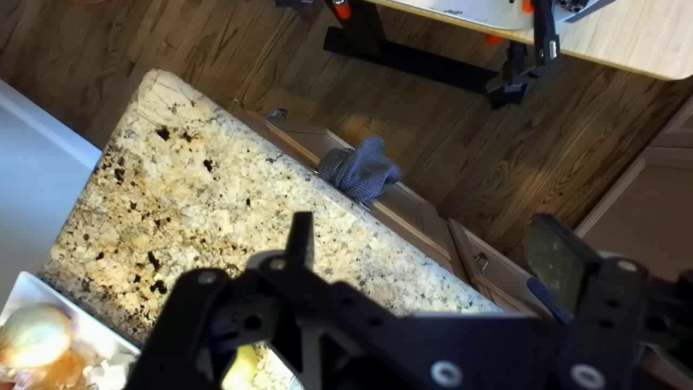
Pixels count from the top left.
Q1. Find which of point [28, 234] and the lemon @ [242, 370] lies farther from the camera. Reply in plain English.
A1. Out of point [28, 234] and the lemon @ [242, 370], the one further from the camera is point [28, 234].

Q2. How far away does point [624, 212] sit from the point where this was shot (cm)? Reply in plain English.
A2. Seen from the camera, point [624, 212] lies at a depth of 118.1 cm.

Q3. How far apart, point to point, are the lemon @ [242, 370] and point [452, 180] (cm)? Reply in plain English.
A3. The distance of the lemon @ [242, 370] from point [452, 180] is about 104.3 cm.

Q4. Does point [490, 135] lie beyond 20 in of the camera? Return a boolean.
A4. True

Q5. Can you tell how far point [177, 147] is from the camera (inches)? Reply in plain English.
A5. Point [177, 147] sits 22.2 in from the camera.

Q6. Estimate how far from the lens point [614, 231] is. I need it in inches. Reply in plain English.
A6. Point [614, 231] sits 45.7 in from the camera.

